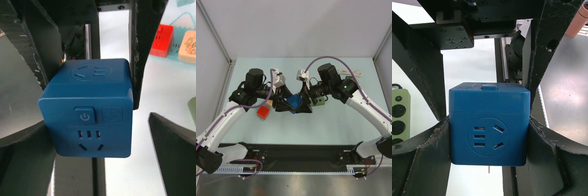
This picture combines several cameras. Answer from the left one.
<question>How far should the jaws open to grab the blue cube at pixel (87, 108)? Report lengths in cm. Leave out the unit.</question>
<answer>6.3</answer>
<question>How far away does the blue cube at pixel (87, 108) sit from the point where this was shot? Report lengths in cm. Leave out the unit.</question>
<answer>10.5</answer>
